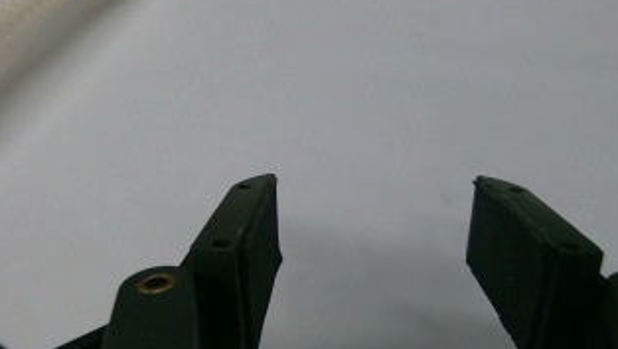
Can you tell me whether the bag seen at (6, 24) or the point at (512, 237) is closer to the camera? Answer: The nearer one is the point at (512, 237).
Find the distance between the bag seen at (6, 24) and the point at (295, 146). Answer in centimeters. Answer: About 17.9 cm apart.
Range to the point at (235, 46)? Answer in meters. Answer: Looks like 0.216 m.
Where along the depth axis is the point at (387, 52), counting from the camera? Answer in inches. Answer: 7.8 in from the camera.
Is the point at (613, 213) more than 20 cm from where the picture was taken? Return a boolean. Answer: False
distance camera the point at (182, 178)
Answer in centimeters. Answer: Depth: 16.5 cm.
